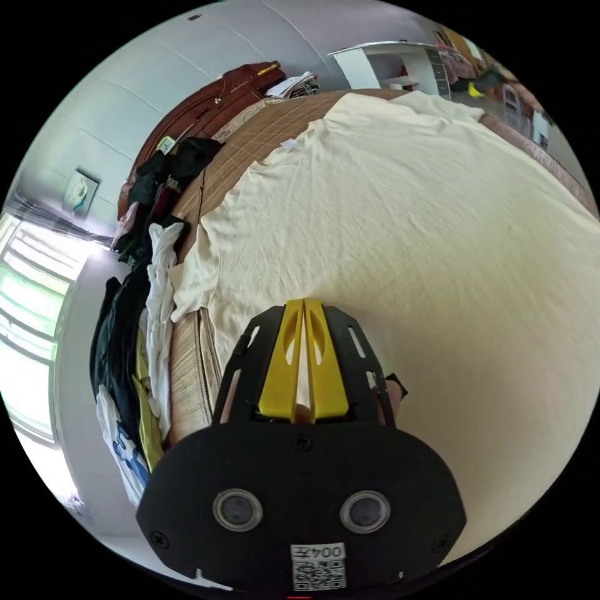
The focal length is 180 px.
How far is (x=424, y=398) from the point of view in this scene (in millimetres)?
110

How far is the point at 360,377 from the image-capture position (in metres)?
0.072

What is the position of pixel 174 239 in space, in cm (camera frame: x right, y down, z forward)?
(-41.6, -21.9, 46.2)

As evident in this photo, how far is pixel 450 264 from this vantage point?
126mm

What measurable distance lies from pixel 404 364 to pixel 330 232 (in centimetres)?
16.6

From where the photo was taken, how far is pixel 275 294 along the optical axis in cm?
21.7

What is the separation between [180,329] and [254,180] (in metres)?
0.385

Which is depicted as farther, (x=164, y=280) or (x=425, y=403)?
(x=164, y=280)

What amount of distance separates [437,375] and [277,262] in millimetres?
218

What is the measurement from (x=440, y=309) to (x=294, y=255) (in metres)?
0.176

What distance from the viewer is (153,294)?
360 millimetres

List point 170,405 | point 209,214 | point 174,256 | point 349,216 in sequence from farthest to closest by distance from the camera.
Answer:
point 174,256 > point 209,214 > point 170,405 > point 349,216

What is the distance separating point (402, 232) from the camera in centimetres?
15.8

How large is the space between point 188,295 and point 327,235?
0.307m

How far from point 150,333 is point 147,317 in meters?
0.058

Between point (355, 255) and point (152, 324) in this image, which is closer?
point (355, 255)

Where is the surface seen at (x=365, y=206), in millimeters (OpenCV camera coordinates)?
(78, -123, 189)

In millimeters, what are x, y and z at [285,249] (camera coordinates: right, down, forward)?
(-22, -78, 232)

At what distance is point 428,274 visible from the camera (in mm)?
136

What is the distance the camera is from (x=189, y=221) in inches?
21.36

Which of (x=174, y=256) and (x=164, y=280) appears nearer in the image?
(x=164, y=280)

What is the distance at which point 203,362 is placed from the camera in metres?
0.261

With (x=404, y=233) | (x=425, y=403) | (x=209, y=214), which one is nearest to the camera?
(x=425, y=403)
